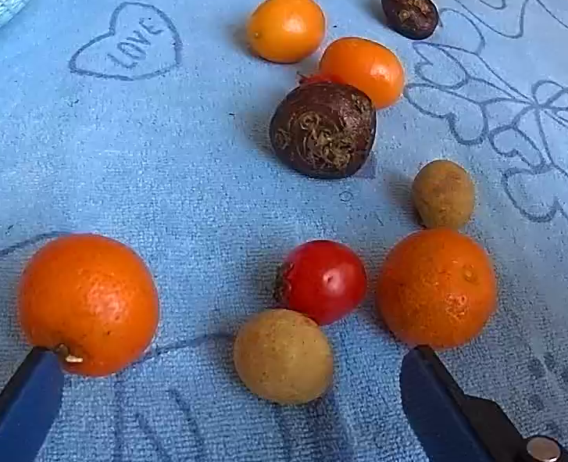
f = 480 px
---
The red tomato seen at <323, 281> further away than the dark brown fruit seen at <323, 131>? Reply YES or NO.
NO
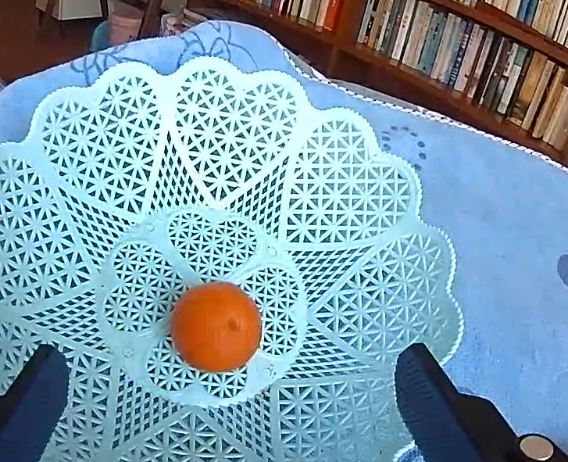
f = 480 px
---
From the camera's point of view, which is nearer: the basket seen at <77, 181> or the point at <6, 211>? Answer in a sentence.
The point at <6, 211> is closer to the camera.
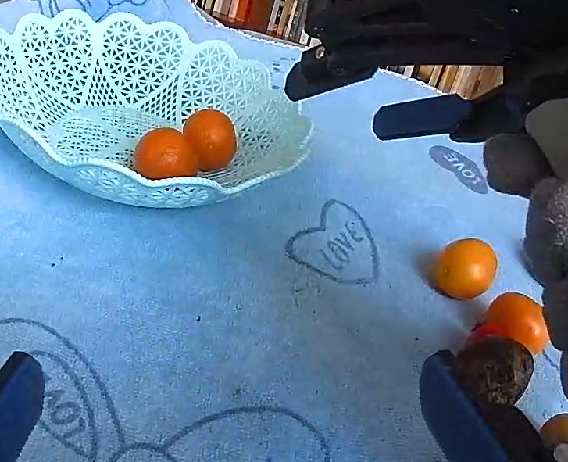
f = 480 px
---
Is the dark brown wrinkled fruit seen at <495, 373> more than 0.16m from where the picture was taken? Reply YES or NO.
YES
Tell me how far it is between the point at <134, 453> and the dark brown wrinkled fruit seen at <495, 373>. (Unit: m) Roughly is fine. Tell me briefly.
0.16m or so.
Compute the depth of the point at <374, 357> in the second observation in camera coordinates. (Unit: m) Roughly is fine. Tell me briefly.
Maybe 0.20m.
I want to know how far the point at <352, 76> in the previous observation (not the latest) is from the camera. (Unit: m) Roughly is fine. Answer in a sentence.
I'd estimate 1.59m.
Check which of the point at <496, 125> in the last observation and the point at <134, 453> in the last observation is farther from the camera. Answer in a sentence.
The point at <496, 125> in the last observation, it's more distant.
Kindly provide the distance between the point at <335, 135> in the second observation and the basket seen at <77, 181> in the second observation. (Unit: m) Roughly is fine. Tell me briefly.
Somewhere around 0.13m.
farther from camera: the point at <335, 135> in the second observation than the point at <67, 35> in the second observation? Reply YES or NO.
NO
